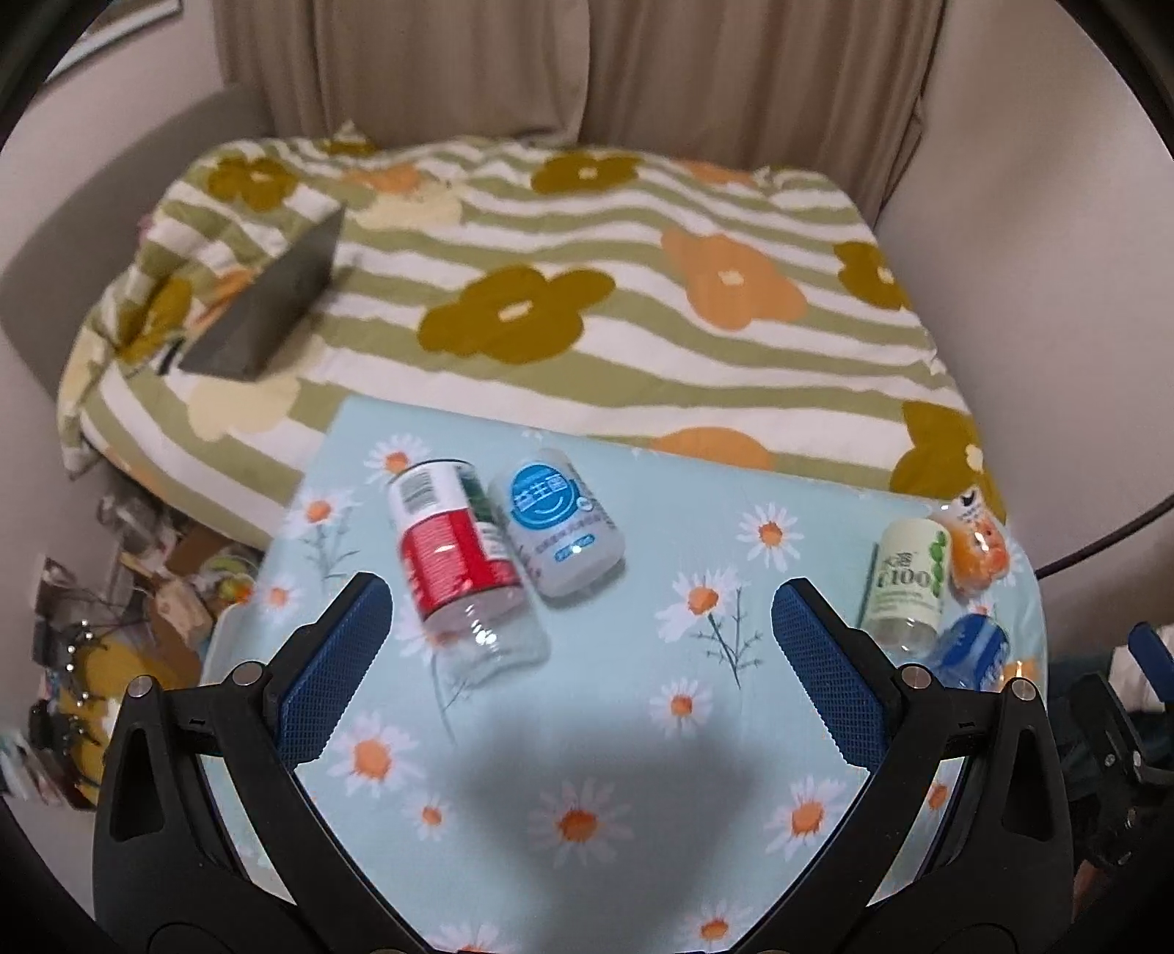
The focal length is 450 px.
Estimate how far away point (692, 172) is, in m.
1.03
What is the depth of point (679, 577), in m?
0.30
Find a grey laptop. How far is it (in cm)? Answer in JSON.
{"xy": [291, 286], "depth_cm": 59.6}
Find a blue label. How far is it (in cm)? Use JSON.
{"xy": [548, 498], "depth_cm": 25.8}
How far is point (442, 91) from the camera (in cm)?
99.9
